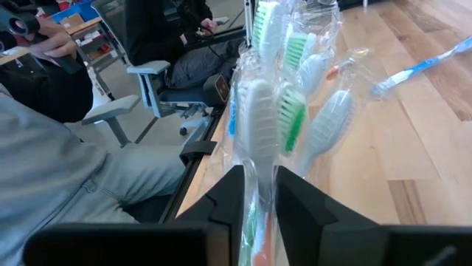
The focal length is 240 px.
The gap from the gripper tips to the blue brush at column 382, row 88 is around 33 centimeters.
